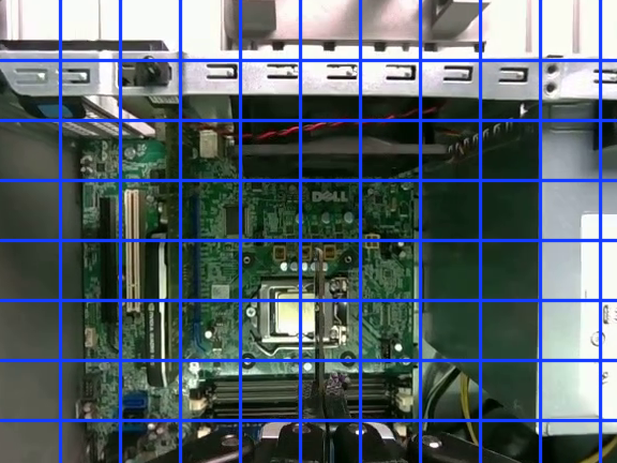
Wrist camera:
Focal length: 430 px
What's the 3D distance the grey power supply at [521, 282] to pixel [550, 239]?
~2.4 cm

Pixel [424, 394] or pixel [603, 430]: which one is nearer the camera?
I'd say pixel [603, 430].

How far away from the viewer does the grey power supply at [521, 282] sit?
I'd say 19.4 cm.

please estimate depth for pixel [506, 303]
Maybe 20.6 cm.

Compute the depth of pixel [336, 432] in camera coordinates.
I'd say 11.9 cm.

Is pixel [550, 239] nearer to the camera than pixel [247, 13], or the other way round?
Pixel [550, 239], I think.

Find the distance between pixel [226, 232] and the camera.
The depth is 31.0 cm.

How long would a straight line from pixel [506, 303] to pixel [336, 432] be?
I get 12.5 cm.

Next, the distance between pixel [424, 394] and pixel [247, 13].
Just about 31.2 cm.

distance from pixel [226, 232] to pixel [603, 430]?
approx 24.0 cm

